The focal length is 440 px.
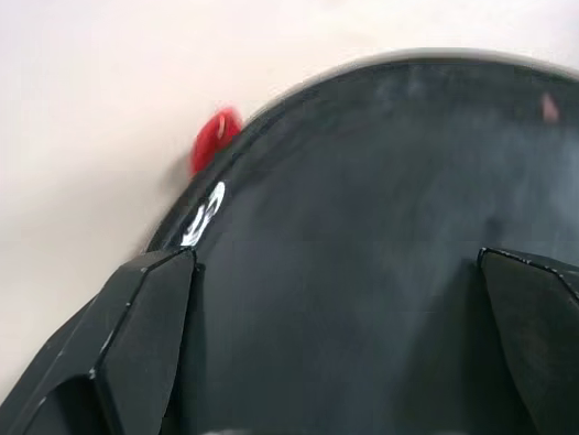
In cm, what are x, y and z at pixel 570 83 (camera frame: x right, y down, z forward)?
(8.8, -4.2, 13.4)

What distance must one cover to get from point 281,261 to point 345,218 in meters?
0.020

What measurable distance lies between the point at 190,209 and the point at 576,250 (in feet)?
0.324

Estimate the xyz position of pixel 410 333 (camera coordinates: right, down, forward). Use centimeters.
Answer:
(2.7, 2.6, 9.8)

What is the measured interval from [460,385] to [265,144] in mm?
75

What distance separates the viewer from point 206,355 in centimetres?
9.3

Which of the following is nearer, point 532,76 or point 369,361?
point 369,361

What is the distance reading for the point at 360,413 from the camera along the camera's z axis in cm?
8.8

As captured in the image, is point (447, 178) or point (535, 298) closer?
point (535, 298)

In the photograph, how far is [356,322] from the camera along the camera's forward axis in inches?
3.93

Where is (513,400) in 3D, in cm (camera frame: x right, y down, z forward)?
(4.5, 3.7, 8.4)

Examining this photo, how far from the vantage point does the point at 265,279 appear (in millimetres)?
104

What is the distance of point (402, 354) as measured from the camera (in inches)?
3.74

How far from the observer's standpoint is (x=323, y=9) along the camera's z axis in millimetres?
182

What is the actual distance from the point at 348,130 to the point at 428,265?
4.5 centimetres

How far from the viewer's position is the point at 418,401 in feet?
0.289

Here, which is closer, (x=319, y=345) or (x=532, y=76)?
(x=319, y=345)

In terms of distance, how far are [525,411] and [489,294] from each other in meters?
0.026

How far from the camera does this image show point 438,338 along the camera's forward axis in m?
0.096

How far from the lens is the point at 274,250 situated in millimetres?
108

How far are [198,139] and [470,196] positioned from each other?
7.5 centimetres
